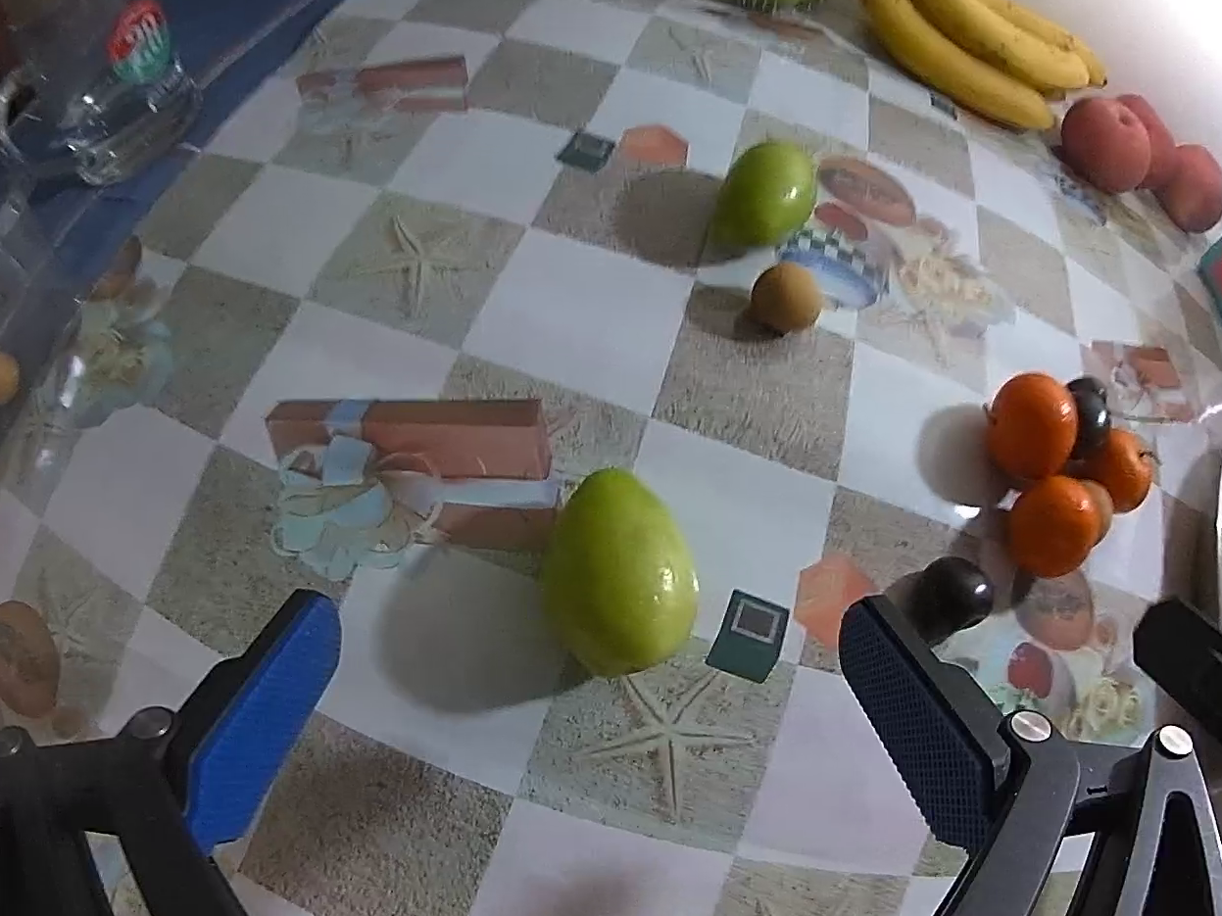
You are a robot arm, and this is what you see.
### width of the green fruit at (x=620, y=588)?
3.8 centimetres or so.

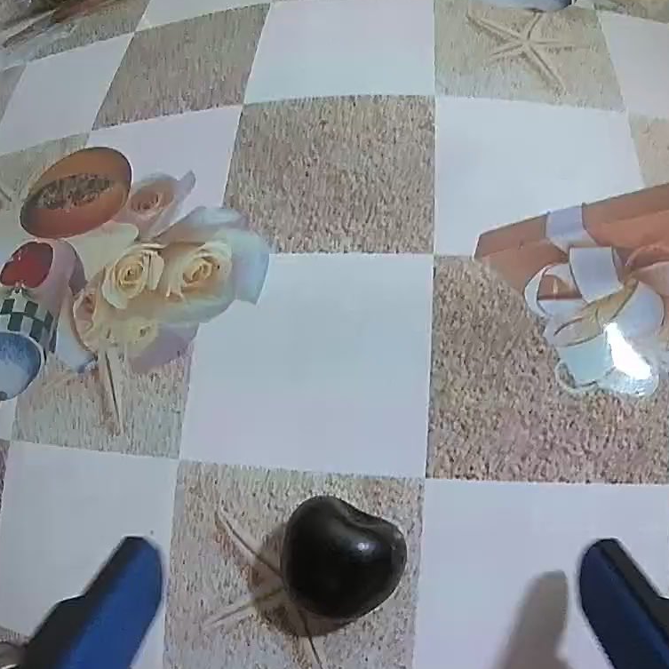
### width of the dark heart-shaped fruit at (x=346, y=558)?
2.7 centimetres or so.

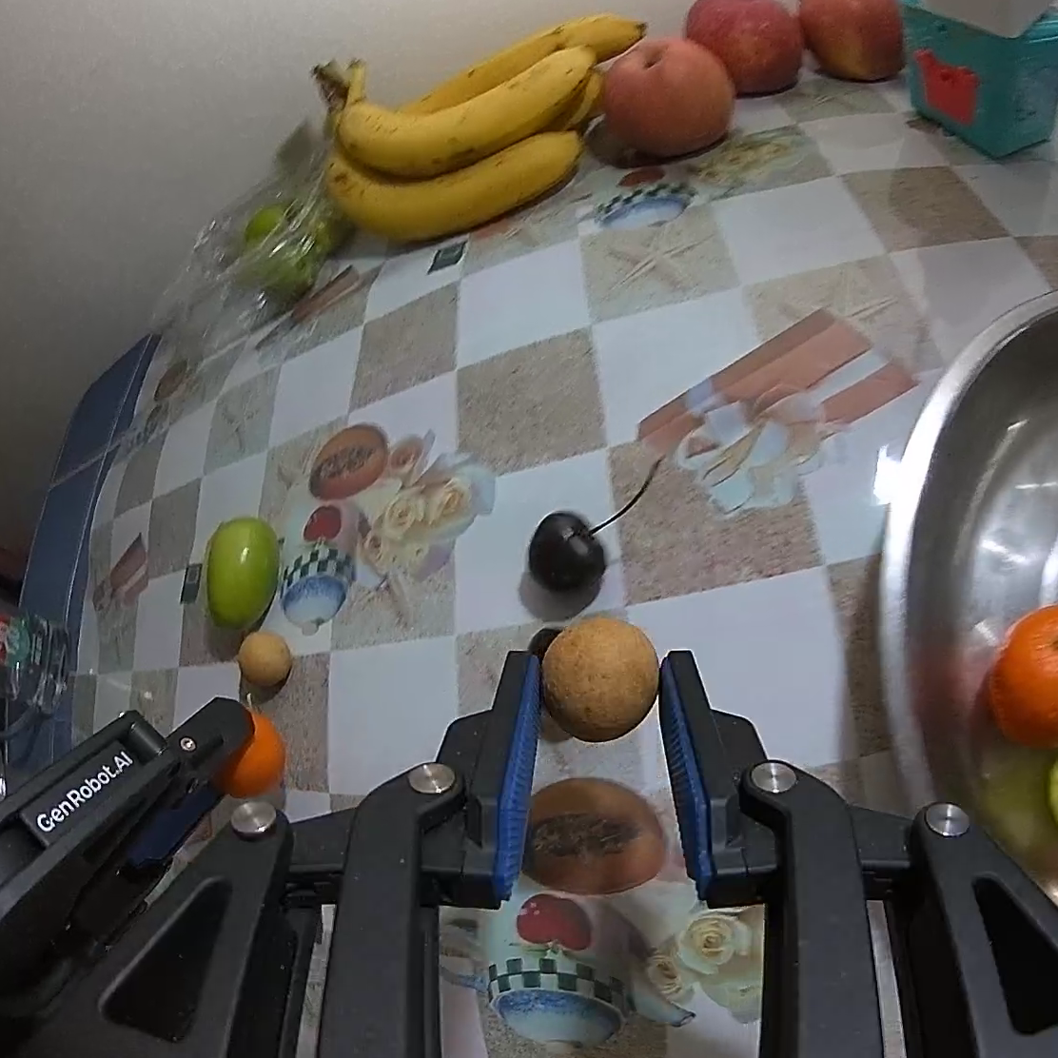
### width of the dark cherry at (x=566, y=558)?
2.4 centimetres or so.

